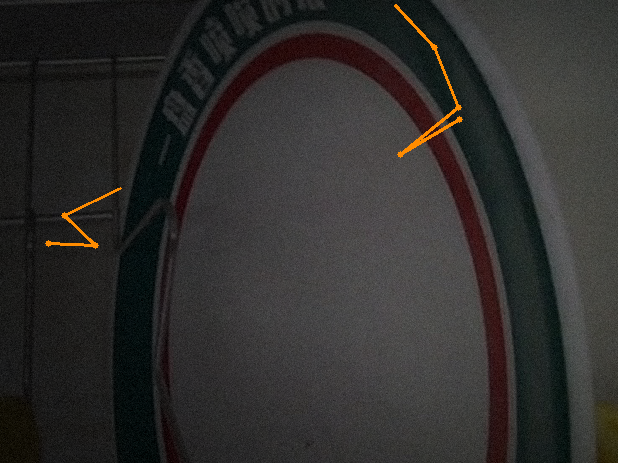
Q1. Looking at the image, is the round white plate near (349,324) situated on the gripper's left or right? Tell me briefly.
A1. To grasp the round white plate near (349,324), the jaws have to slide right.

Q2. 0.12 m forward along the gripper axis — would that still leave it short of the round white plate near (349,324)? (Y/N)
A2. N.

